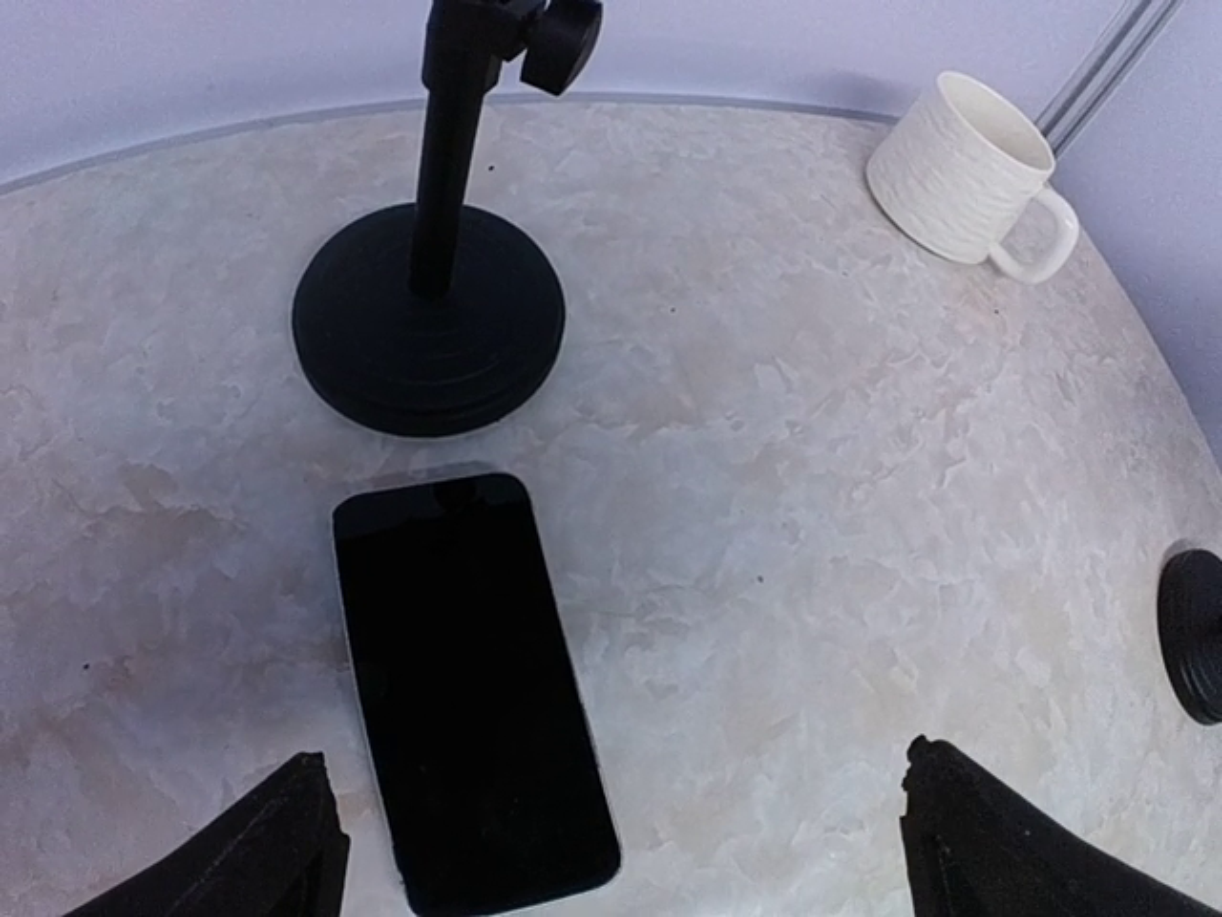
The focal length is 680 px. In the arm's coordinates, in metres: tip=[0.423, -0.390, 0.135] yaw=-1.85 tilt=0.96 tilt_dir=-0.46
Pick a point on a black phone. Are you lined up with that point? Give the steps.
Black phone: at (485, 765)
Spot straight below the gripper: (532, 790)
Error right in the image: about -0.015 m
Error up in the image: about 0.007 m
Image right, in the arm's axes = (cos(yaw), sin(yaw)) = (cos(-1.85), sin(-1.85)) = (-0.276, -0.961)
Image up, in the arm's axes = (-sin(yaw), cos(yaw)) = (0.961, -0.276)
Move = error right * image right + error up * image up = -0.015 * (-0.276, -0.961) + 0.007 * (0.961, -0.276) = (0.011, 0.012) m
Target = tip + move = (0.423, -0.390) + (0.011, 0.012) = (0.434, -0.378) m
Distance to move = sqrt(0.011^2 + 0.012^2) = 0.016 m
Lined up (within 0.02 m)? 0.016 < 0.02, so yes
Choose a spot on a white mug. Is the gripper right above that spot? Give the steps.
White mug: at (961, 167)
Spot straight below the gripper: (532, 790)
Error right in the image: about 0.218 m
Error up in the image: about 0.289 m
Image right, in the arm's axes = (cos(yaw), sin(yaw)) = (cos(-1.85), sin(-1.85)) = (-0.276, -0.961)
Image up, in the arm's axes = (-sin(yaw), cos(yaw)) = (0.961, -0.276)
Move = error right * image right + error up * image up = 0.218 * (-0.276, -0.961) + 0.289 * (0.961, -0.276) = (0.218, -0.289) m
Target = tip + move = (0.423, -0.390) + (0.218, -0.289) = (0.641, -0.679) m
Distance to move = sqrt(0.218^2 + (-0.289)^2) = 0.362 m
Lined up (within 0.02 m)? 0.362 >= 0.02, so no
